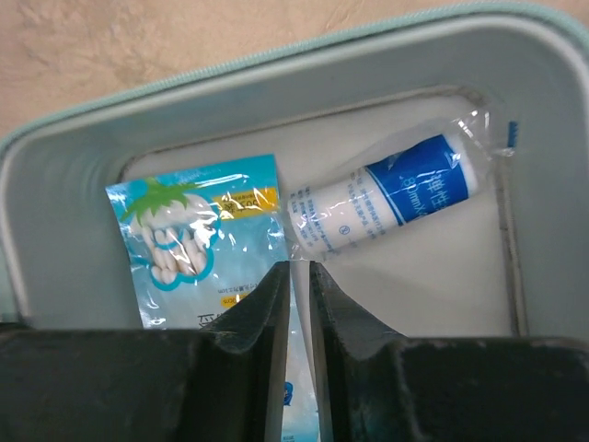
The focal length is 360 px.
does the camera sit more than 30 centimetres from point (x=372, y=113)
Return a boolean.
False
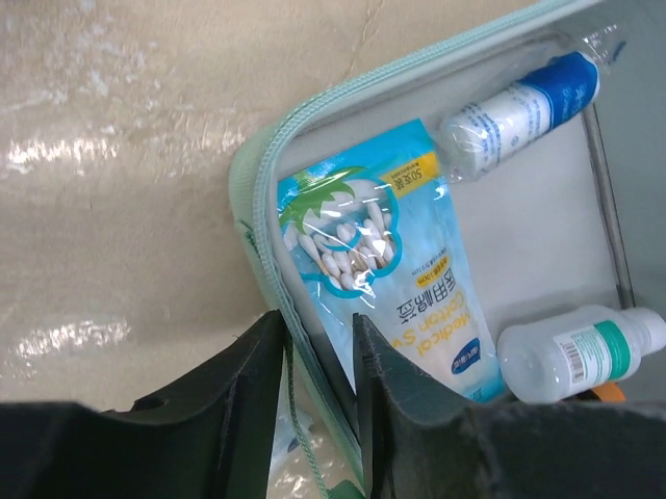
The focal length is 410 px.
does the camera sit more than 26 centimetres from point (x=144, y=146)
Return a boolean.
False
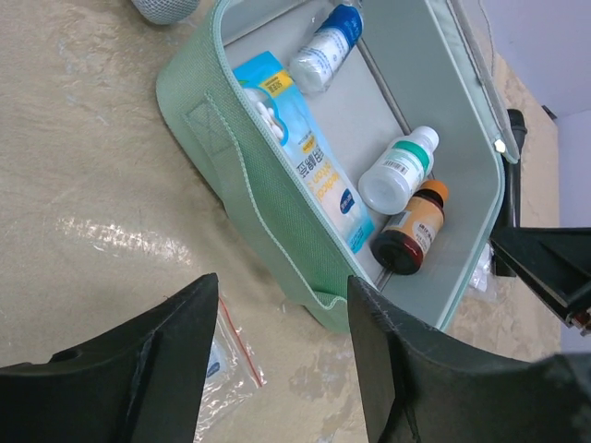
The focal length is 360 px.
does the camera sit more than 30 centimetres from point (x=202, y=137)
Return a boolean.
False
